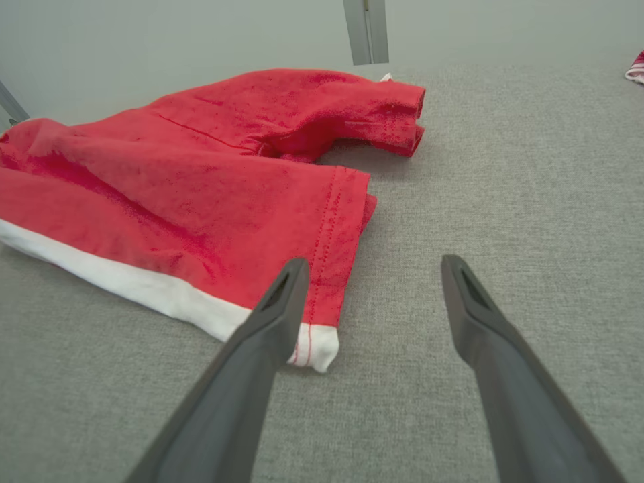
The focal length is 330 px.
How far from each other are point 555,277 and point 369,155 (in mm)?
140

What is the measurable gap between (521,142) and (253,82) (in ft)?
0.594

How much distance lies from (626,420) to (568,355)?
2.9cm

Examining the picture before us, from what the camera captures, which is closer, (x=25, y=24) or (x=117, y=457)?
(x=117, y=457)

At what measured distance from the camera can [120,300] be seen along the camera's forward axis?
0.202 m

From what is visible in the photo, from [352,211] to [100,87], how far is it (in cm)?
101.6

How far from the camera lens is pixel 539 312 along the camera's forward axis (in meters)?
0.139

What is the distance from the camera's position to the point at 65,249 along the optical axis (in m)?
0.187

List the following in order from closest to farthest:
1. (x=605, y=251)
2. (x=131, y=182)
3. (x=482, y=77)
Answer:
(x=605, y=251) < (x=131, y=182) < (x=482, y=77)

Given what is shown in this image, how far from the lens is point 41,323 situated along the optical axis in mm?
208

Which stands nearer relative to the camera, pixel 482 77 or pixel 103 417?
pixel 103 417

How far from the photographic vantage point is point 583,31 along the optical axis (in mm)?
523

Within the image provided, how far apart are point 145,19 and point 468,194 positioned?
84.5 cm

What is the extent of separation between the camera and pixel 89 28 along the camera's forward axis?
0.785 m

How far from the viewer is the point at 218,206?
0.579 feet

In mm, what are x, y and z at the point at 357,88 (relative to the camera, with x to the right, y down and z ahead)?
(21, -89, 191)

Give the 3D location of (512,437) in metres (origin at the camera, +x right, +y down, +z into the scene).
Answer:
(0.035, 0.037, 0.058)

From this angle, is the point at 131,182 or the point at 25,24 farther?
the point at 25,24

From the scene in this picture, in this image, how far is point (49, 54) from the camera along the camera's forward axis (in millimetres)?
869

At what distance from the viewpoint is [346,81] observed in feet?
0.667

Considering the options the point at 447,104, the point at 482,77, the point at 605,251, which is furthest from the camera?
the point at 482,77

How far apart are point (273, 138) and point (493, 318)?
172 mm

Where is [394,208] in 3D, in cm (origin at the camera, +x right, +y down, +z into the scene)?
(4.4, -2.0, 19.6)
